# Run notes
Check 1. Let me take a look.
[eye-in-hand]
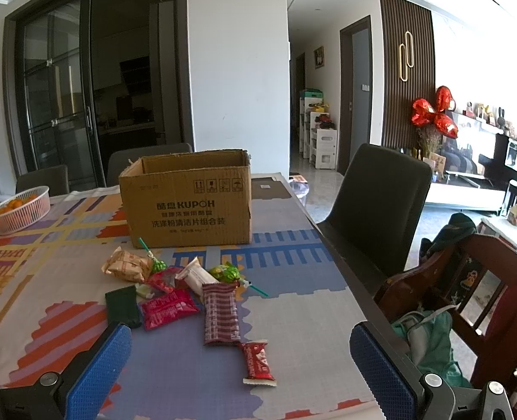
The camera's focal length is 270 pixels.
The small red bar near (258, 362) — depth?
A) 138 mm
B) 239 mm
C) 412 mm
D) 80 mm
B
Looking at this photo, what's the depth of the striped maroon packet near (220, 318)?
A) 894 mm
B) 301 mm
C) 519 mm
B
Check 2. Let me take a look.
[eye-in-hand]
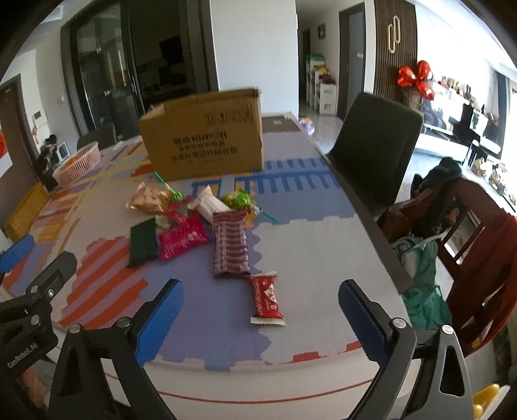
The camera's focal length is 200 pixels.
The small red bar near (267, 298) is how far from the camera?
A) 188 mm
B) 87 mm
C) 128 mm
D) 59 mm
A
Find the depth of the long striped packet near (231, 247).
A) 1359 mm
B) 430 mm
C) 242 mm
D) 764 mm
C
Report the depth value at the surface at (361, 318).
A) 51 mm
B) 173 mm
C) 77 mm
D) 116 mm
C
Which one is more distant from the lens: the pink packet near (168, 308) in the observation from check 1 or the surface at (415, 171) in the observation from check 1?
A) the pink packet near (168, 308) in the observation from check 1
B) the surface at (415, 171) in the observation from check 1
B
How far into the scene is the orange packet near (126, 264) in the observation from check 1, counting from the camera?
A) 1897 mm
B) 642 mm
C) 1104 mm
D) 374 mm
D
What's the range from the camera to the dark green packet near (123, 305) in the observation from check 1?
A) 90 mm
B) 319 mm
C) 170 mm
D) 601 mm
B
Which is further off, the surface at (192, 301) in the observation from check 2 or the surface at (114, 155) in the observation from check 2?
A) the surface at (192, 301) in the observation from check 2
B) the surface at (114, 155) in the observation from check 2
B
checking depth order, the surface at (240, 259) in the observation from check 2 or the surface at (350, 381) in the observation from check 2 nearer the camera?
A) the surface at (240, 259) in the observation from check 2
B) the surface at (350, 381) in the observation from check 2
B
